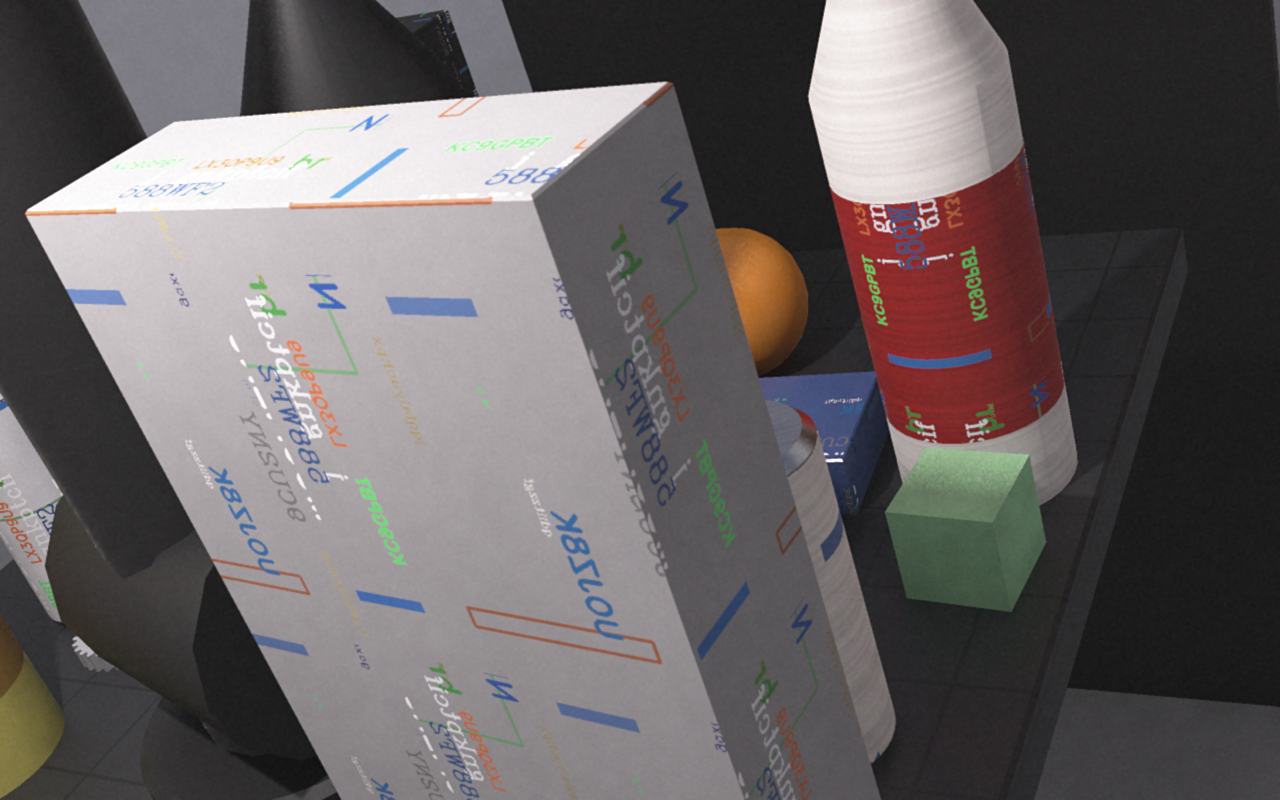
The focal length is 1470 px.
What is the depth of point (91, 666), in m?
0.722
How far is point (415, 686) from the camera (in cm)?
43.2
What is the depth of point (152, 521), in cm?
51.3
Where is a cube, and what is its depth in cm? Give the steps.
Pixel: (967, 528)
Edges: (960, 604), (970, 451)
Size in the image = sqrt((970 - 960)^2 + (604 - 451)^2) = 153 px
True size ≈ 6.0 cm
Distance = focal length * true size / size in the image = 1470 * 6.0 / 153 = 57.6 cm
